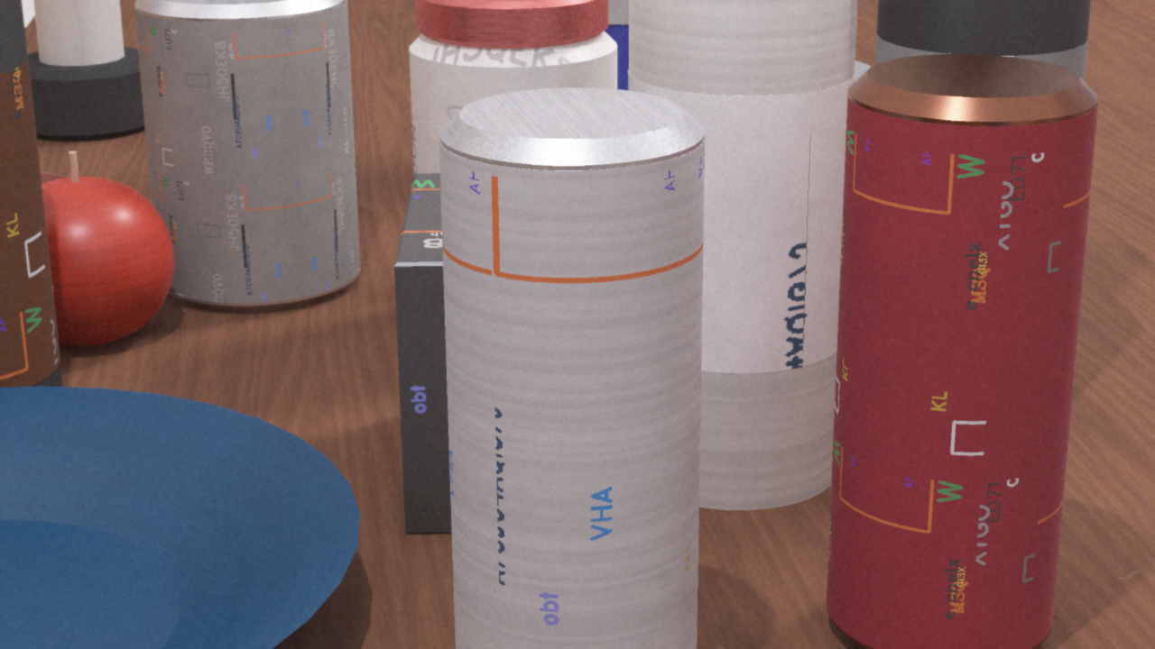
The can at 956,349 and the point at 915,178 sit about 3.8 cm from each other.
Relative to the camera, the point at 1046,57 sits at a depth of 52.0 cm.
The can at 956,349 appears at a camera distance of 39.8 cm.
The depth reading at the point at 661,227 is 36.2 cm.
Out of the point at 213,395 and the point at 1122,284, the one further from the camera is the point at 1122,284.
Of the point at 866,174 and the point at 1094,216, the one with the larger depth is the point at 1094,216.
